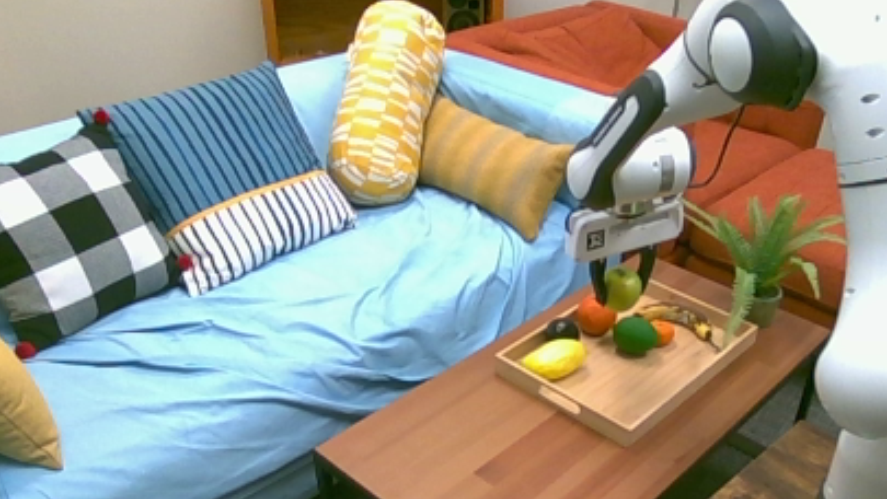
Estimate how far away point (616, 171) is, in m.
1.138
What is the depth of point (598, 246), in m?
1.352
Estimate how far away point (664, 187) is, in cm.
119.7
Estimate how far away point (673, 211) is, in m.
1.375
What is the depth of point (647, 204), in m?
1.317
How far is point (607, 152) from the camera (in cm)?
111.9
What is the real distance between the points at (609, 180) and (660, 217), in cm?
25.1
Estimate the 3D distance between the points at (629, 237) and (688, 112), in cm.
36.2
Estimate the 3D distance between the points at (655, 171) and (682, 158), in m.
0.042
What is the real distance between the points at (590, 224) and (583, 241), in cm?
2.9
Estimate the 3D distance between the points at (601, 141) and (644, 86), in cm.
11.4
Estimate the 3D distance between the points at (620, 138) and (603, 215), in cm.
24.6
